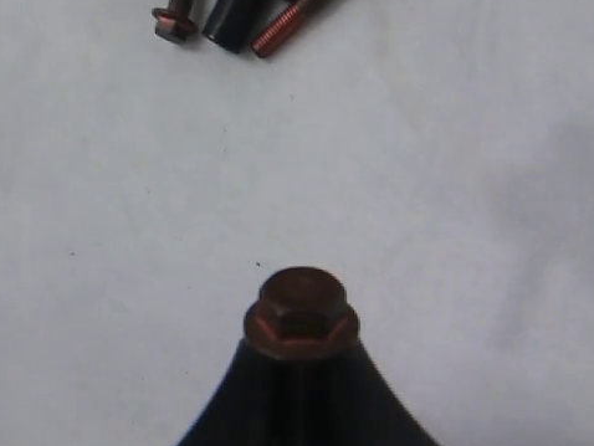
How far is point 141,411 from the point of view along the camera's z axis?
267 millimetres

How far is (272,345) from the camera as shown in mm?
93

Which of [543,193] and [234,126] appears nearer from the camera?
[543,193]

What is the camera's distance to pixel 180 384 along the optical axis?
0.855 ft

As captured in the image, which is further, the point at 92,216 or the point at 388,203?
the point at 92,216

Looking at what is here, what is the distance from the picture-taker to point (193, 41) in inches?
10.31

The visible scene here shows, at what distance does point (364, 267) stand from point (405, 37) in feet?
0.292

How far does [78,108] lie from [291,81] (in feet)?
0.347

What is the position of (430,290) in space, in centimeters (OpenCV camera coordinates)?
(4.9, 2.5, 22.6)

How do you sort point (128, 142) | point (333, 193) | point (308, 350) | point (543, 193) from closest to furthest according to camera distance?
point (308, 350) < point (543, 193) < point (333, 193) < point (128, 142)

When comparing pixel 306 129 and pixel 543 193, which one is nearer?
pixel 543 193

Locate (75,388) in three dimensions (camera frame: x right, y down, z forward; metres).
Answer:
(-0.100, 0.074, 0.279)

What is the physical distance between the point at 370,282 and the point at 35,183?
16.7cm

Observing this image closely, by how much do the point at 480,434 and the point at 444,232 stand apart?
71 millimetres

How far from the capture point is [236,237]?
253 millimetres

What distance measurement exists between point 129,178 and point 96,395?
0.319 ft

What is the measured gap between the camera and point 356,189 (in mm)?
236

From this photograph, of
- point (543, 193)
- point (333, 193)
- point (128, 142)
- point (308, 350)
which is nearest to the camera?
point (308, 350)

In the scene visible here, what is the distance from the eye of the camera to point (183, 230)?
0.262 metres

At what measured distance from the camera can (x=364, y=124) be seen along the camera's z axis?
235 millimetres

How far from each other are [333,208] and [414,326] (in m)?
0.054

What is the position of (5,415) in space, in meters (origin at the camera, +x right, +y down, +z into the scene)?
(-0.136, 0.090, 0.292)

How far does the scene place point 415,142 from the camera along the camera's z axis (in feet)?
0.748
